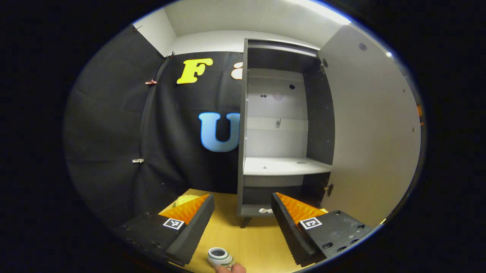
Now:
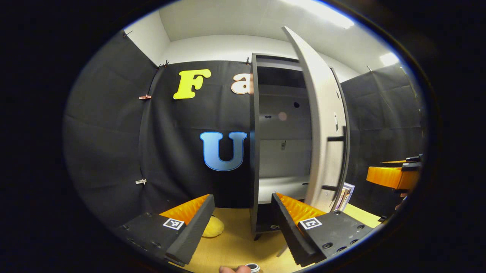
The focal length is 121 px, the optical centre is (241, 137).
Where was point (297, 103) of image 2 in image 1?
[292, 85]
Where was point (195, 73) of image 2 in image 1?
[198, 62]
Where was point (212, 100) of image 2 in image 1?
[213, 85]
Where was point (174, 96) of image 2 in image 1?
[178, 81]
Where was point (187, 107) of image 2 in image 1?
[189, 91]
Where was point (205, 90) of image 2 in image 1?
[206, 76]
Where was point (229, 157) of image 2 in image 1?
[225, 137]
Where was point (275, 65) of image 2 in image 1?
[265, 47]
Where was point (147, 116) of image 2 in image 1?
[151, 99]
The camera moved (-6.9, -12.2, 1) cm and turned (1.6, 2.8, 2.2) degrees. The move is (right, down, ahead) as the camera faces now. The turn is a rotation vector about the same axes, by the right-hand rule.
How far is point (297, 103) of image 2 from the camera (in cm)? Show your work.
In image 1: (292, 85)
Lens distortion: too large to triangulate
Estimated depth ≈ 67.0 cm
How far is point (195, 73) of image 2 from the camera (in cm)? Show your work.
In image 1: (198, 62)
Lens distortion: too large to triangulate
Estimated depth ≈ 82.8 cm
